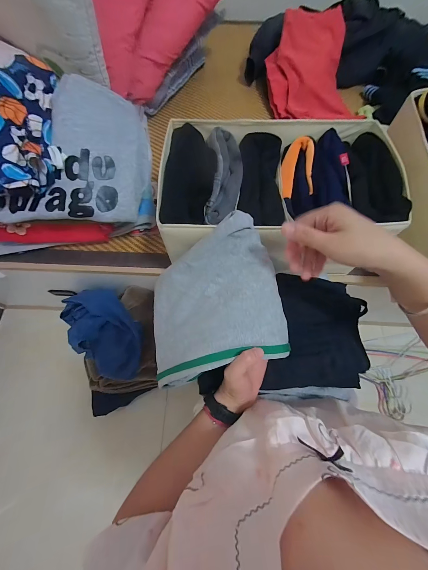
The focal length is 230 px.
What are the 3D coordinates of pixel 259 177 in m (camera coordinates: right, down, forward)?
(0.087, -0.204, 0.447)

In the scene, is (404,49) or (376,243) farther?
(404,49)

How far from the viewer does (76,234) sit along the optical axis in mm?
540

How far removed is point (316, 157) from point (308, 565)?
55.1 centimetres

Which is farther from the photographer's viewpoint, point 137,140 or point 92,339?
point 92,339

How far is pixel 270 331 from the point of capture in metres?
0.310

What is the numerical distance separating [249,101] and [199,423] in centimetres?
95.5

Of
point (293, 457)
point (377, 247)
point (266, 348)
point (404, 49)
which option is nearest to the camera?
point (293, 457)

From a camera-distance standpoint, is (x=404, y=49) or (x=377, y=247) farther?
(x=404, y=49)

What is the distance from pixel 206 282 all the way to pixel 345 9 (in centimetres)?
94.8

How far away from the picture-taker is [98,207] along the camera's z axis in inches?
17.37

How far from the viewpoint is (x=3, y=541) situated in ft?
2.993

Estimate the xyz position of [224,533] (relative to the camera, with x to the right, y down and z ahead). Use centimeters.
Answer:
(0.8, 19.3, 18.2)

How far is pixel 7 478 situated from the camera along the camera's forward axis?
0.920 metres

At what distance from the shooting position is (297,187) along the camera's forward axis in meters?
0.463

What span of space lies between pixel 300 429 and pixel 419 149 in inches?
20.82

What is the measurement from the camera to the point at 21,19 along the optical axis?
1.562 ft

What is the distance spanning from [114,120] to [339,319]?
52.1 centimetres

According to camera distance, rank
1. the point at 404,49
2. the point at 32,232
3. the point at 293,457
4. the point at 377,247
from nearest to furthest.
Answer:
the point at 293,457 < the point at 377,247 < the point at 32,232 < the point at 404,49

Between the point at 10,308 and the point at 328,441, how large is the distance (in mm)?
1123

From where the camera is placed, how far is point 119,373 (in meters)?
0.575

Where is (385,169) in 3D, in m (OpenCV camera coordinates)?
(0.325, -0.220, 0.445)

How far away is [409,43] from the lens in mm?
687
